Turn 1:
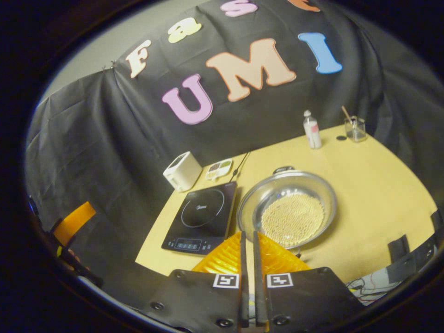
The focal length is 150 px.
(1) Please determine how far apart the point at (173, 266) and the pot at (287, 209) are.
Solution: 45.8 cm.
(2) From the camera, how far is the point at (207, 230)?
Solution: 42.2 cm.
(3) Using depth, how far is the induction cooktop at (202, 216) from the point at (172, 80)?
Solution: 81.1 cm.
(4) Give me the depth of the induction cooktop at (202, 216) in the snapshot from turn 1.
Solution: 49.2 cm.
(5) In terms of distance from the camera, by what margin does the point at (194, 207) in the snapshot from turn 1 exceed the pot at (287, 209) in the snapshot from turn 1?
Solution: 16.2 cm.
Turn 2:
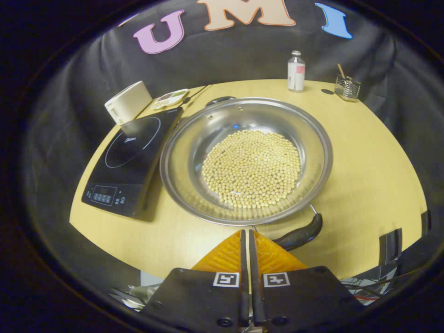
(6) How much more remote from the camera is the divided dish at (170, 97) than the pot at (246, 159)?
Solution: 31.3 cm.
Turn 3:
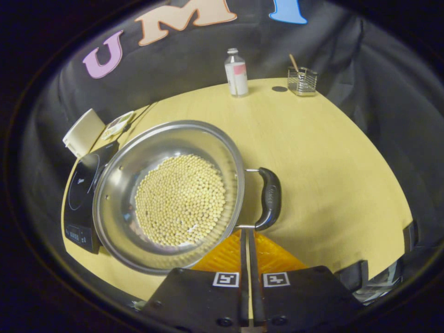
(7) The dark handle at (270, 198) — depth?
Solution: 15.8 cm.
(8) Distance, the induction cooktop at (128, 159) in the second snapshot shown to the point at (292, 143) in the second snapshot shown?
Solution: 36.1 cm.
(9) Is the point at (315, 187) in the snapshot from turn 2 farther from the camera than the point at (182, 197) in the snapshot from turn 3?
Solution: No.
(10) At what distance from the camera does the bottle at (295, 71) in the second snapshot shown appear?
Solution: 35.6 cm.
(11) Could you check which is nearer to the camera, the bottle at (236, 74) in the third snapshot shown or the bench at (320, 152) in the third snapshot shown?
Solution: The bench.
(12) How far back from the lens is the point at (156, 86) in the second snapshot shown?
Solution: 63.0 cm.
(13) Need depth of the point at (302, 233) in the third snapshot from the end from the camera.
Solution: 30.1 cm.
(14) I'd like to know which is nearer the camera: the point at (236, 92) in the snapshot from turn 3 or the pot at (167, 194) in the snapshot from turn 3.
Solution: The pot at (167, 194) in the snapshot from turn 3.
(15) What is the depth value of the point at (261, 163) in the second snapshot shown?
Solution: 26.0 cm.
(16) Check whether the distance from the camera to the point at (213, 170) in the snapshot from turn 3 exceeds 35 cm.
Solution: No.
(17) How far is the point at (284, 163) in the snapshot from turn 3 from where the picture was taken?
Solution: 24.9 cm.
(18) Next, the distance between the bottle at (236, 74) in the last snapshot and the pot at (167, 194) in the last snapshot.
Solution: 39.4 cm.
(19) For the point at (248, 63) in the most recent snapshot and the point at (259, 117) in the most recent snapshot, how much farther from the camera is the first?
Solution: 12.0 cm.
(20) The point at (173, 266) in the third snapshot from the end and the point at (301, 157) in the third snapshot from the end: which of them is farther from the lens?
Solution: The point at (301, 157) in the third snapshot from the end.
